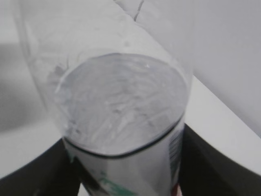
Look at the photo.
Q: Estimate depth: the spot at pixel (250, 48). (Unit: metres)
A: Somewhere near 0.349 metres.
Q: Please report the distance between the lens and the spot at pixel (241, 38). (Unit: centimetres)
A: It's about 35.6 centimetres away.
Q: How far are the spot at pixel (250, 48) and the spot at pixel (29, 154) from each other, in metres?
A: Close to 0.366 metres.
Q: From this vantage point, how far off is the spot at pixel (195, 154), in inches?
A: 3.2 inches or so.
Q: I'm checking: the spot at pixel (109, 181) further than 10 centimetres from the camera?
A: no
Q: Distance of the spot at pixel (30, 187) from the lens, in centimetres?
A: Roughly 6.1 centimetres from the viewpoint.
